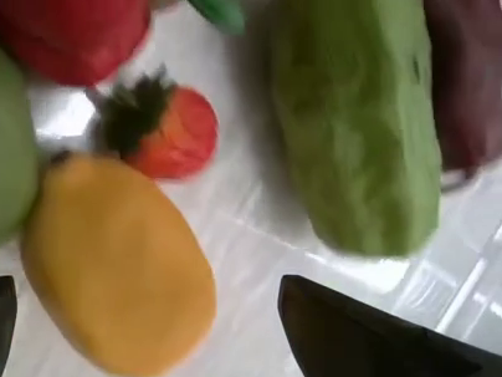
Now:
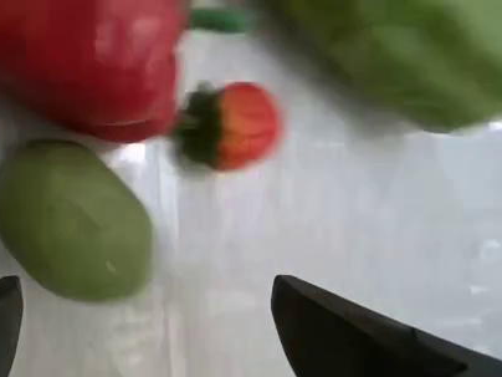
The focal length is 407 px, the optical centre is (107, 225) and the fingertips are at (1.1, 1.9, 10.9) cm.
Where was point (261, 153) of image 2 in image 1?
[180, 173]
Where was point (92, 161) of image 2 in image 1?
[8, 77]
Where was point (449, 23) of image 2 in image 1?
[391, 157]
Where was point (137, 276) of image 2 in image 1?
out of view
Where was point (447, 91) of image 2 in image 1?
[357, 214]
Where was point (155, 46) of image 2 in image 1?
out of view
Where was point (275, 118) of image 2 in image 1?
[211, 148]
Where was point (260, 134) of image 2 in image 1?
[189, 154]
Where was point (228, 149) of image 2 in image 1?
[150, 148]
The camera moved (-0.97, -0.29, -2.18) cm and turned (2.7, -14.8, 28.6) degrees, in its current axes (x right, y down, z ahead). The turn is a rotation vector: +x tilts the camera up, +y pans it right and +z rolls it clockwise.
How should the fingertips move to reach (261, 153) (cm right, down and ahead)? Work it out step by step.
Match in image 1: (180, 173)
Lens distortion: small
Without the rotation = (180, 173) rotated by (-2.7, 14.8, -28.6) degrees = (258, 131)
Shift in y = 131 - 153 = -22 px
Pixels from centre = 131 - 225 = -94 px
Depth = (focal length · move down - pixels from centre · move ahead) / shift = (407 · (-0.29) - (-94) · (-2.18)) / (-22) = (-118.03 - 204.92) / (-22) = -322.95 / (-22) = 14.7 cm
Right of the camera = (x - centre x) · depth / focal length = (261 - 107) · 14.7 / 407 = 5.6 cm
Down from the camera = (y - centre y) · depth / focal length = (153 - 225) · 14.7 / 407 = -2.6 cm
From the fingertips = (right, down, depth) - fingertips = (5.6, -2.6, 14.7) - (1.1, 1.9, 10.9) = (4.5, -4.5, 3.8) cm
If I closed now, would that point be between the fingertips? no
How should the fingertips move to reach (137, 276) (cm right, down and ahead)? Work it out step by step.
Match in image 1: out of view, so can't triangulate
Estimated depth ≈ 14.0 cm
Right of the camera = (x - centre x) · depth / focal length = (137 - 107) · 14.0 / 407 = 1.0 cm
Down from the camera = (y - centre y) · depth / focal length = (276 - 225) · 14.0 / 407 = 1.8 cm
From the fingertips = (right, down, depth) - fingertips = (1.0, 1.8, 14.0) - (1.1, 1.9, 10.9) = (-0.1, -0.1, 3.1) cm
If I closed now, would that point be between the fingertips? no
